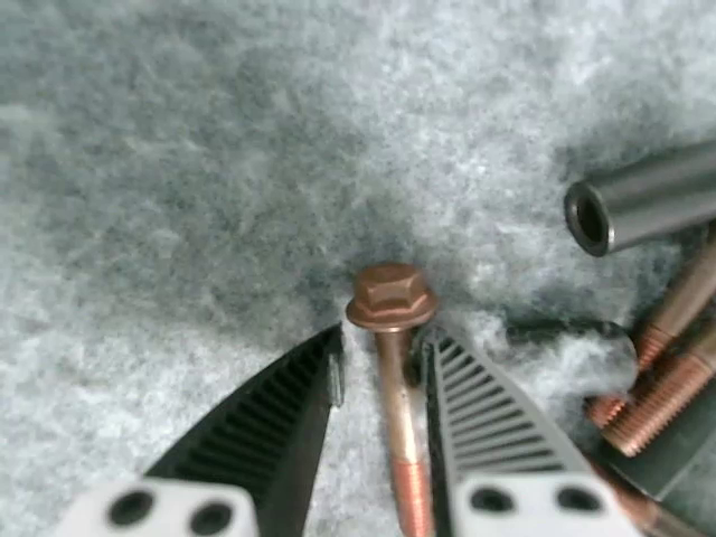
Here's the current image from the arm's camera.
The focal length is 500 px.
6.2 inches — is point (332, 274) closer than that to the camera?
Yes.

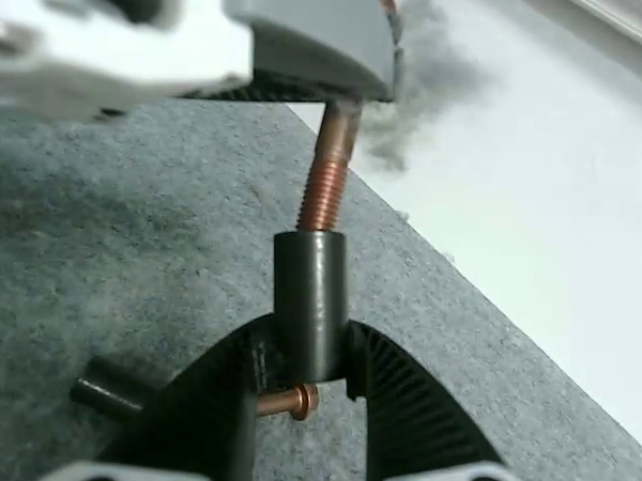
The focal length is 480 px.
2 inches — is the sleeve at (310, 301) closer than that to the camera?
No.

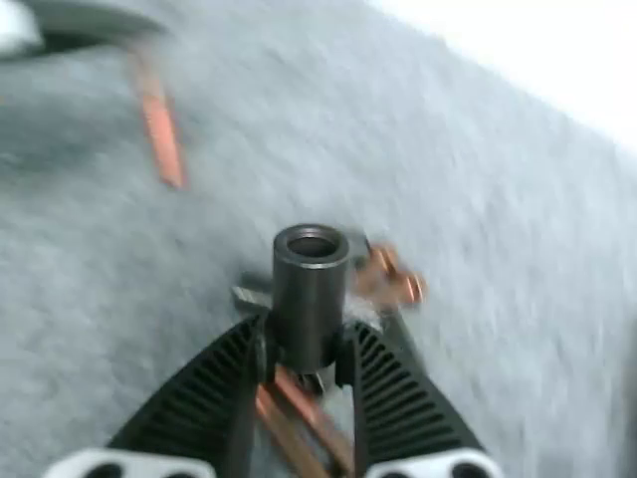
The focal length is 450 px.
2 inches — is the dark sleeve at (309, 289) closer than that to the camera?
No.

